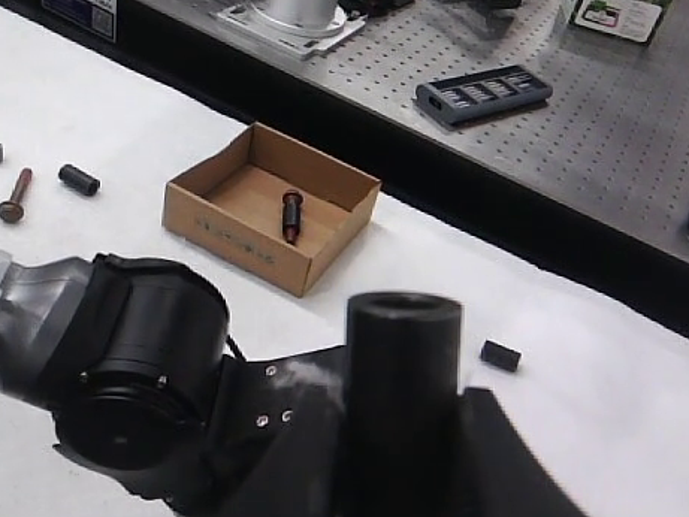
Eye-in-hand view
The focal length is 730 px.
farther target (the black sleeve @ x=404, y=350, pixel x=141, y=423):
Pixel x=141, y=423
point-to-point distance pixel x=259, y=289–pixel x=567, y=174:
38.0 centimeters
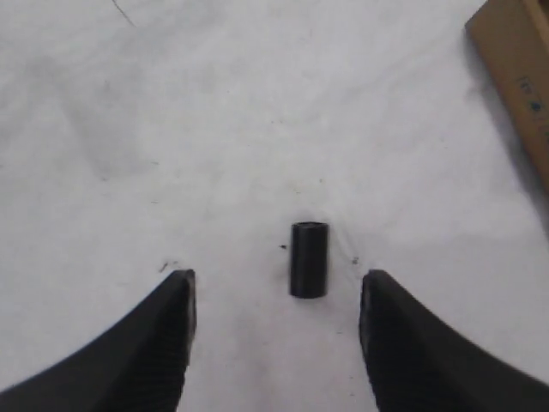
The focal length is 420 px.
point-to-point distance pixel x=312, y=246–pixel x=208, y=78:
10.3 centimeters
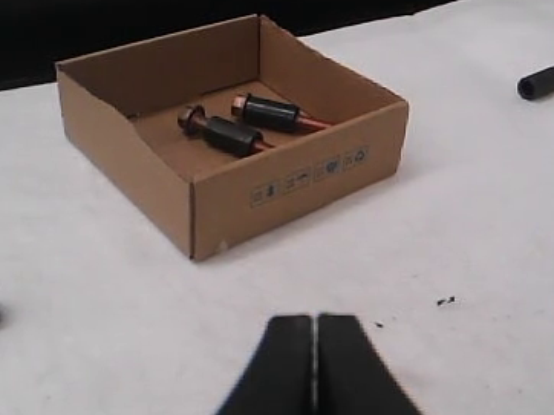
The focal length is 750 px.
point-to-point distance the cardboard box @ x=291, y=175–pixel x=158, y=265:
8.2 centimeters
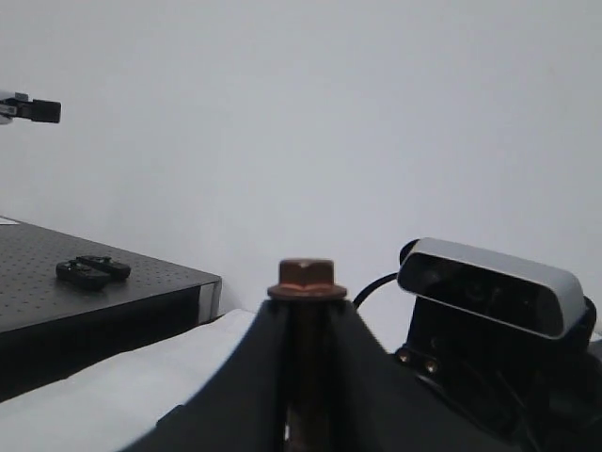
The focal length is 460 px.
point-to-point distance pixel x=305, y=14–the bolt @ x=307, y=279:
76.6 centimeters
